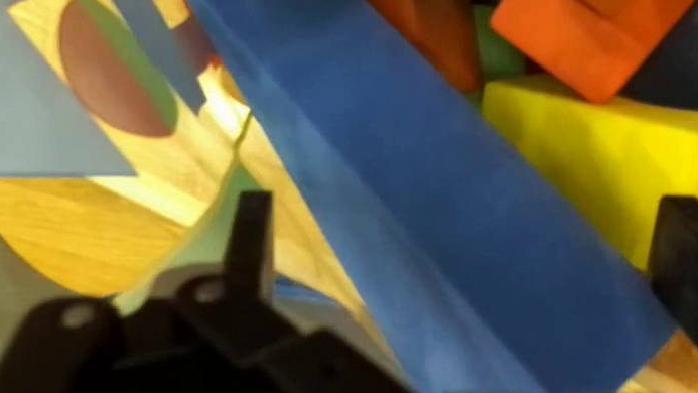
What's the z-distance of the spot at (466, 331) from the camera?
6.4 in

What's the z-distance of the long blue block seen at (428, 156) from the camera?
6.9 in

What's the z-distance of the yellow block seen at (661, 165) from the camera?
6.9 in

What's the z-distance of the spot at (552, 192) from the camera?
6.9 in

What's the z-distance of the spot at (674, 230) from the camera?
6.1 in

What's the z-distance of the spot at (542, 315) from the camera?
6.3 in

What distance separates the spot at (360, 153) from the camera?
6.9 in

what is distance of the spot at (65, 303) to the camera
4.3 in

